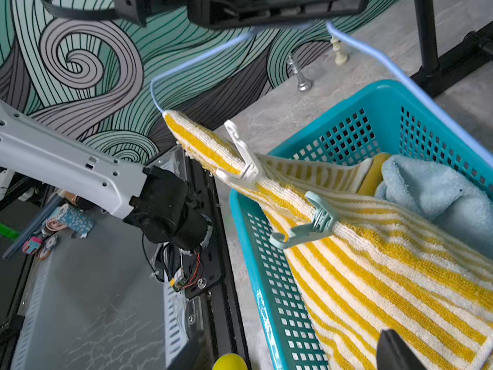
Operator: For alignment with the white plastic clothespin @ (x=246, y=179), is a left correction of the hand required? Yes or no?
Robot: yes
